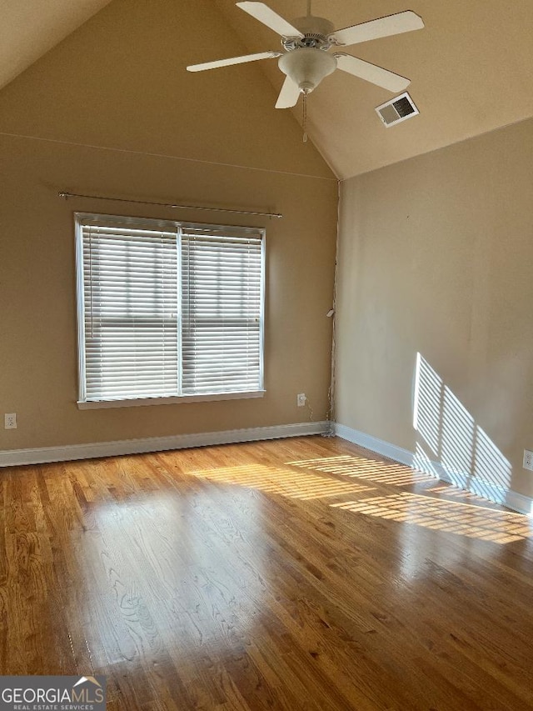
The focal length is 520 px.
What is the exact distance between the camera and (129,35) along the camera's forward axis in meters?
4.19

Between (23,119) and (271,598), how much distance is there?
152 inches

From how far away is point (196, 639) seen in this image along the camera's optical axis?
2.08 m

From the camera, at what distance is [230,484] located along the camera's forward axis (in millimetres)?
3898

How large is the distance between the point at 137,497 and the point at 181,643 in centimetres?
166

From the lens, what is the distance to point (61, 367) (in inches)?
169

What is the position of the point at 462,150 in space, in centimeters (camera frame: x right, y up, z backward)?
(146, 152, -384)

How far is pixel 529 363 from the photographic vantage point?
3.40m

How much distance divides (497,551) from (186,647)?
1829 mm

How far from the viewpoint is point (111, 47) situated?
415 centimetres

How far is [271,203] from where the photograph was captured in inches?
196

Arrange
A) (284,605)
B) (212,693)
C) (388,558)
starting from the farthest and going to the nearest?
1. (388,558)
2. (284,605)
3. (212,693)

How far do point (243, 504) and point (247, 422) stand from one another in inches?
64.2

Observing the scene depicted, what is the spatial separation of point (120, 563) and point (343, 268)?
11.8ft

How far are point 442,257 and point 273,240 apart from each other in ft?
5.45

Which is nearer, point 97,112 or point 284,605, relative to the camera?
point 284,605

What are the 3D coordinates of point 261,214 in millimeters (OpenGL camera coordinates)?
(-44, 1342, -4922)

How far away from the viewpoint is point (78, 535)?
2.99 metres

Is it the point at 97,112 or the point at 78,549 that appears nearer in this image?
the point at 78,549

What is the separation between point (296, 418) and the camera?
534 cm

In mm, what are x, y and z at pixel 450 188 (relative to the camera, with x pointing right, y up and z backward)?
(1412, 1281, -3969)

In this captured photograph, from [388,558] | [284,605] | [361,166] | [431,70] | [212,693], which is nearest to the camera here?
[212,693]

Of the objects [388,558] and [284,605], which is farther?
[388,558]
